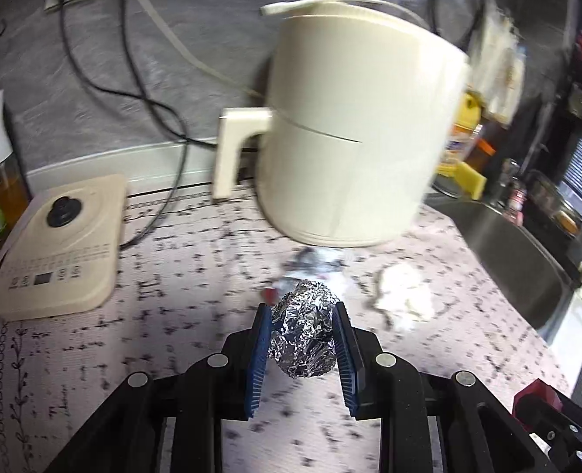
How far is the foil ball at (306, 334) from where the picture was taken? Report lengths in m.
0.118 meters
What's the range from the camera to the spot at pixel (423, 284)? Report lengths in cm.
26.7 centimeters
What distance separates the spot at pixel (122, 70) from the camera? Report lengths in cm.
26.5 centimeters
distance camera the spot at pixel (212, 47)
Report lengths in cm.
30.0 centimeters
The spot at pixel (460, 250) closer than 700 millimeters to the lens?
Yes
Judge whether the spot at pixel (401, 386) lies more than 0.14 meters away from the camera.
No
